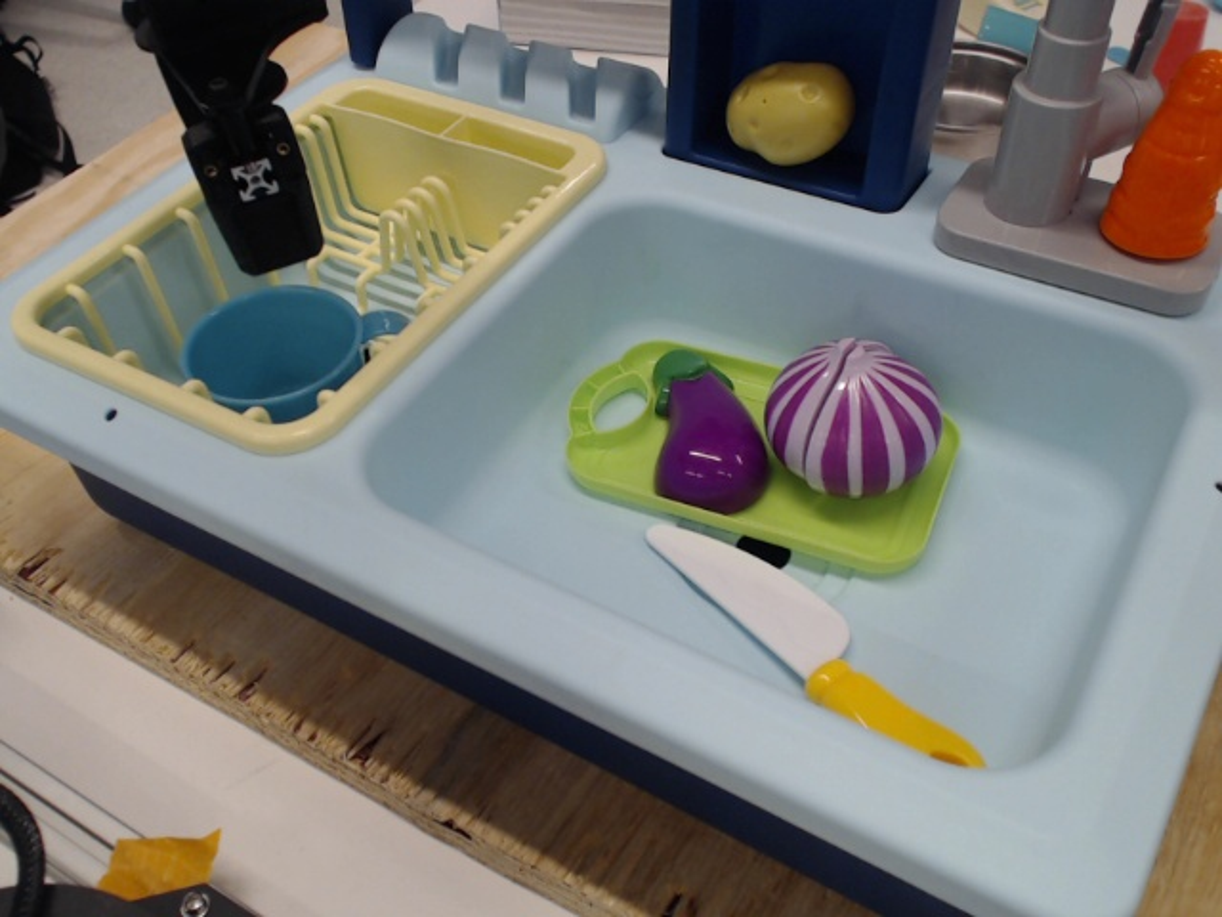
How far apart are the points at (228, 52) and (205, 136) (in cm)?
2.4
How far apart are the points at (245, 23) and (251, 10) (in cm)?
0.4
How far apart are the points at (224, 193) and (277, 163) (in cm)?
1.7
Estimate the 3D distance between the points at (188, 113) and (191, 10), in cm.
6.4
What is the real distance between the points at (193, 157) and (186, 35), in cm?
3.5
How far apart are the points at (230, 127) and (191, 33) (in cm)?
3.5
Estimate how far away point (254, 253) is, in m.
0.344
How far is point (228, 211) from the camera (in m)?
0.322
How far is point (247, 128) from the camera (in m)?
0.303
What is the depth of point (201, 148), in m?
0.307
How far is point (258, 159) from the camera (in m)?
0.307
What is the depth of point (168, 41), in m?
0.313
